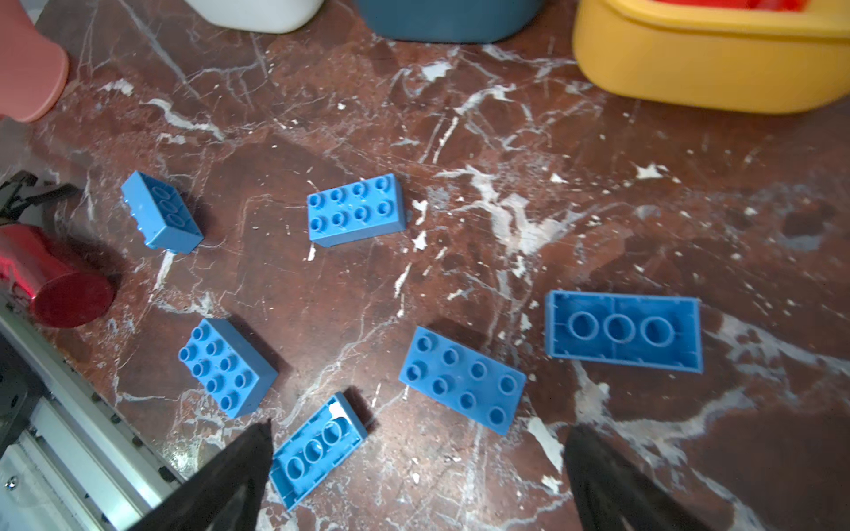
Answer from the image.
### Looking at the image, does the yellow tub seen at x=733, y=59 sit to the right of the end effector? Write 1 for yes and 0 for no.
1

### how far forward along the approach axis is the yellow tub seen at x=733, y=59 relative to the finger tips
9.7 centimetres or so.

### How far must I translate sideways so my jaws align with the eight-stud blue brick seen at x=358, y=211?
Roughly 3.3 centimetres left for the eight-stud blue brick seen at x=358, y=211.

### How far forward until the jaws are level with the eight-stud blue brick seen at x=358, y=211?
The eight-stud blue brick seen at x=358, y=211 is 12.9 centimetres ahead.

